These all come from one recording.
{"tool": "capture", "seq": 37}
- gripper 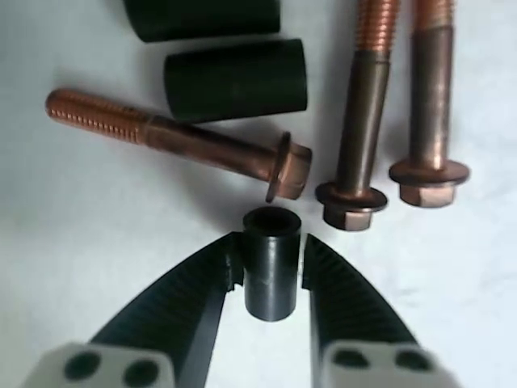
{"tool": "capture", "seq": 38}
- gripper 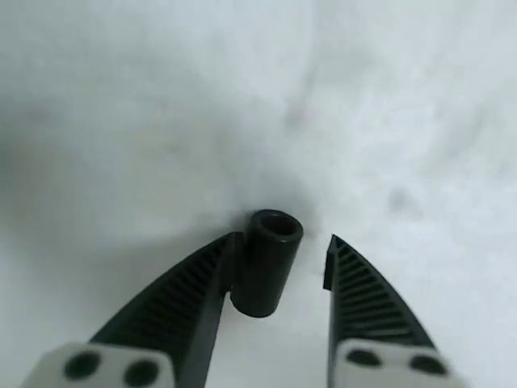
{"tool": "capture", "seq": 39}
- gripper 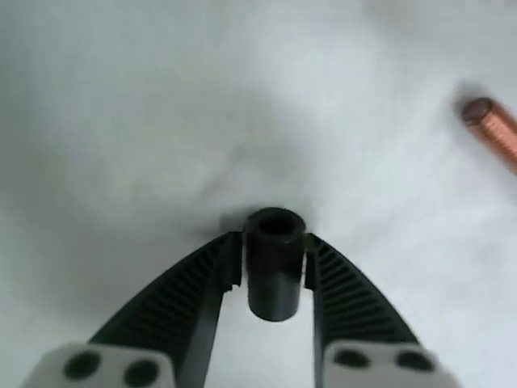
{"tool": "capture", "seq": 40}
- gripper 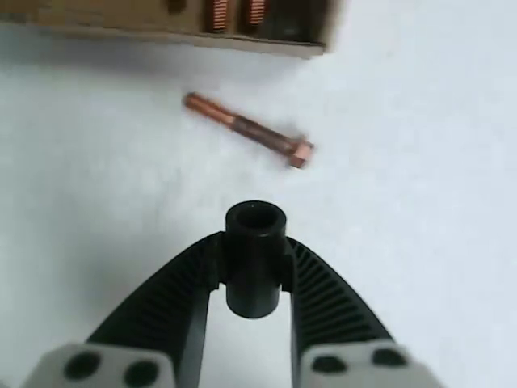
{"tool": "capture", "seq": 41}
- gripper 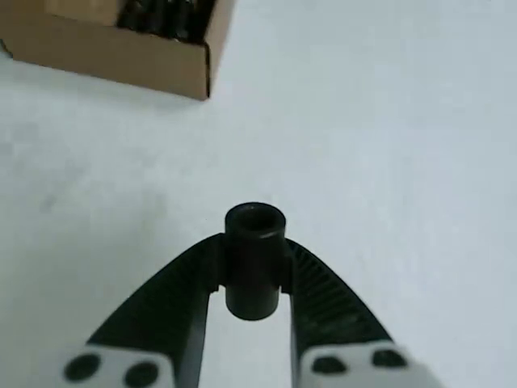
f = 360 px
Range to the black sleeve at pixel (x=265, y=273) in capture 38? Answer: Around 12.1 centimetres
